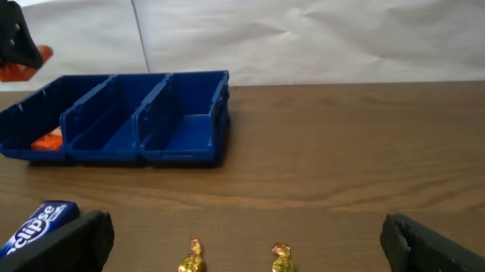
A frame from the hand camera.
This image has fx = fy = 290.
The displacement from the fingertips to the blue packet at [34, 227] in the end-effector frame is 21.7cm left, 15.1cm down and 12.6cm forward.
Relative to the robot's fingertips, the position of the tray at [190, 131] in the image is higher.
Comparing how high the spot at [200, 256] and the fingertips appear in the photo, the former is lower.
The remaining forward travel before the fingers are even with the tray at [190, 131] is 33.0cm.
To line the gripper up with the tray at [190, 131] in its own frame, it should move 10.3cm left and 15.6cm down.
